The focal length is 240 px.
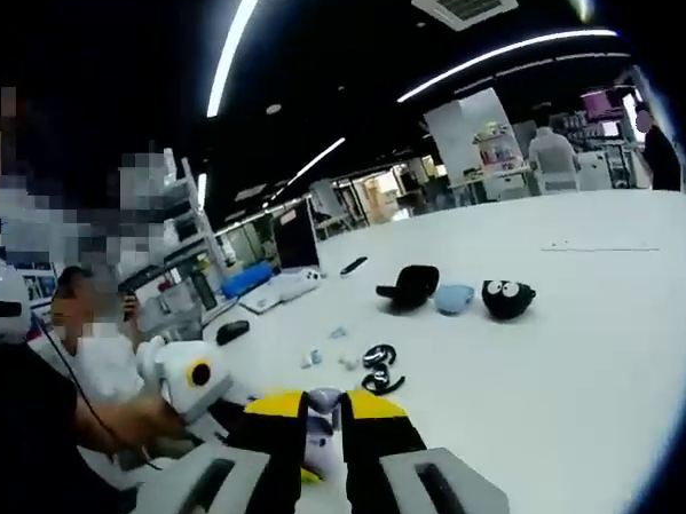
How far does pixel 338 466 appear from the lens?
14.5cm

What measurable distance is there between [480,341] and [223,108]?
3.179m

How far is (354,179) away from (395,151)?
1.271 m

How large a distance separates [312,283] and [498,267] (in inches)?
19.25

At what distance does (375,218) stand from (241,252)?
11.785ft

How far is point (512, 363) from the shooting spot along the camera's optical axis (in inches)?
6.93

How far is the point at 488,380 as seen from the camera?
174 millimetres

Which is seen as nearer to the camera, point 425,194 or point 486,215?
point 486,215

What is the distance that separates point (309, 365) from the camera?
0.319m

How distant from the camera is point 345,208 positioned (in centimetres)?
605.5

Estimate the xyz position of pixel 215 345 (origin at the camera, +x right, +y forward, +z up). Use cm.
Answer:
(-33.0, 53.5, -22.5)

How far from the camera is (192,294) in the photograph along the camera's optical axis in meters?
1.936

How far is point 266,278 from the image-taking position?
3.743ft

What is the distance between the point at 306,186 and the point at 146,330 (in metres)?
5.371

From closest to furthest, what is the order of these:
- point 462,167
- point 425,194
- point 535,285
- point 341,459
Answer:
point 341,459 → point 535,285 → point 462,167 → point 425,194

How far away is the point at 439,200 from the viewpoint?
4937mm

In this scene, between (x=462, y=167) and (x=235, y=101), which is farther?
(x=462, y=167)

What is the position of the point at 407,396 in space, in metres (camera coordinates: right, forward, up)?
(0.065, 0.202, -0.135)

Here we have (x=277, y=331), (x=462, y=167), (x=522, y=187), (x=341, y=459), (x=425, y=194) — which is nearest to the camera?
(x=341, y=459)

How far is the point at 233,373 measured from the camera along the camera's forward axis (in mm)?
362

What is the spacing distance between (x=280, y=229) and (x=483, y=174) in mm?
3136

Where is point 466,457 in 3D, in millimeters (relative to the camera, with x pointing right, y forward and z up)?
(94, 112, -141)

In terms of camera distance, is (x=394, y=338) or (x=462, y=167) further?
(x=462, y=167)
